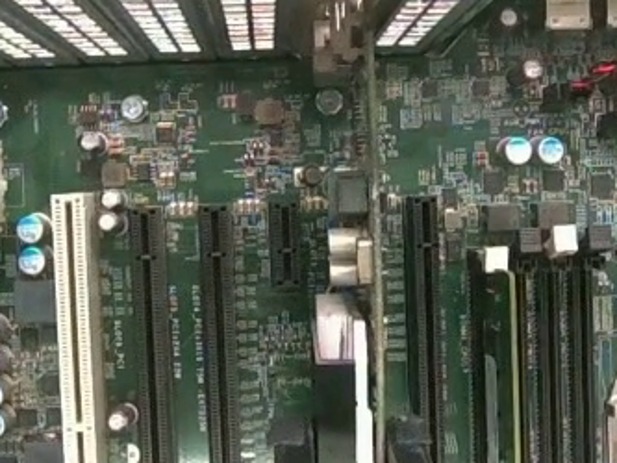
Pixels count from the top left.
I'm trying to figure out if pixel [147, 243] or pixel [230, 15] is closer to the camera. Which?
Pixel [230, 15].
Please tell me the depth of pixel [401, 60] as seen from the camera. (Unit: cm)
22.0 cm.
Now determine: pixel [104, 280] or pixel [154, 17], which is farther from the camera?
Pixel [104, 280].
Report the depth value at pixel [184, 260]. (Unit: cm)
21.9 cm.
Between pixel [591, 425] and pixel [154, 17], how far is it, in cm?
17.4 cm.
distance from pixel [230, 15] to pixel [147, 243], in cm?
7.9 cm.
